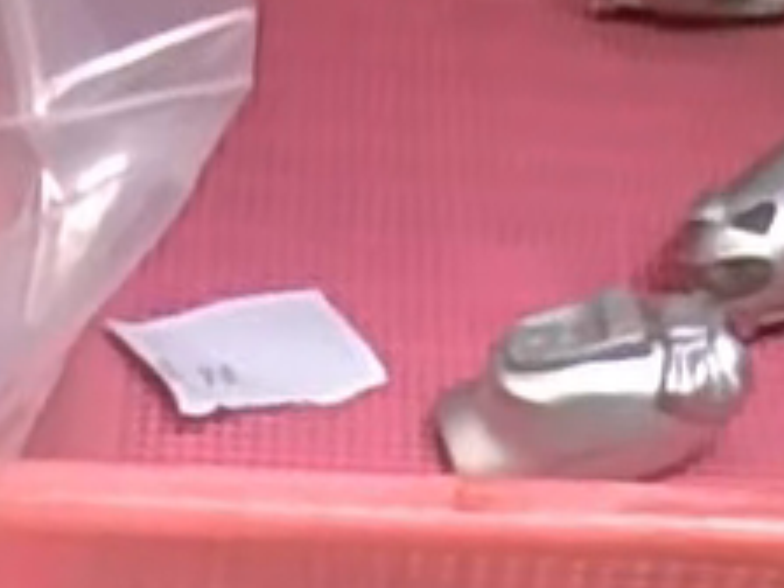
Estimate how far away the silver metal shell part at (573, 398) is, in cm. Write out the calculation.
Opposite edges: (439, 400), (740, 406)
Real size: about 6.4 cm
Apparent size = sqrt((740 - 439)^2 + (406 - 400)^2) = 301 px
Focal length: about 2210 px
Distance from the camera = focal length * real size / apparent size = 2210 * 6.4 / 301 = 47.0 cm
